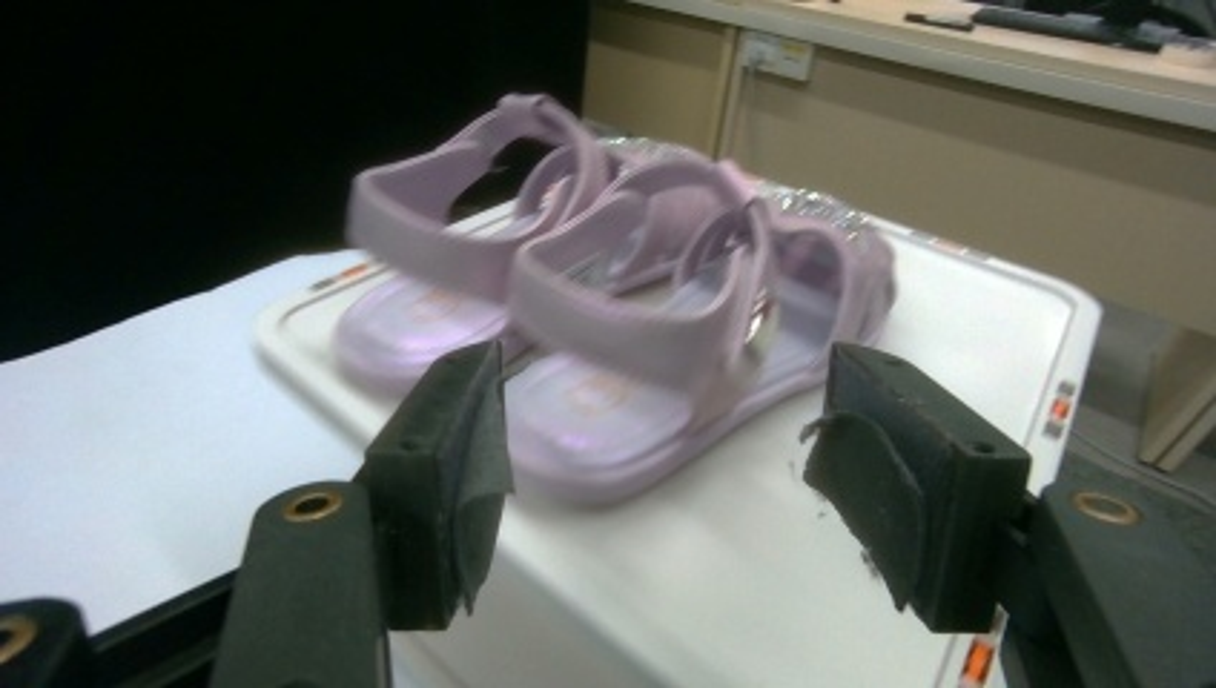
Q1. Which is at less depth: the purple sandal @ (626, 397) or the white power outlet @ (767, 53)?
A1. purple sandal

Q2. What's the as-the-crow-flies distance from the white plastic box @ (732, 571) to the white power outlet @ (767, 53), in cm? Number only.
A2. 150.6

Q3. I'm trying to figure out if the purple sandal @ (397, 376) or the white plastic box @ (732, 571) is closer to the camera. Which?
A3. white plastic box

